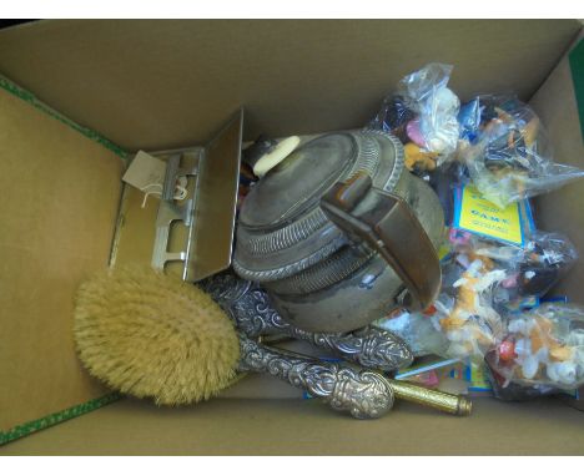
The bristle of hairbrush at (154,337) measures 8.6 centimeters across.
The span of the silver plated teapot from edge to edge is 12.6 centimeters.
Along its longest axis, the bristle of hairbrush at (154,337) measures 12.1 centimeters.
The silver backed hairbrush at (271,323) appears at a camera distance of 45.7 centimeters.
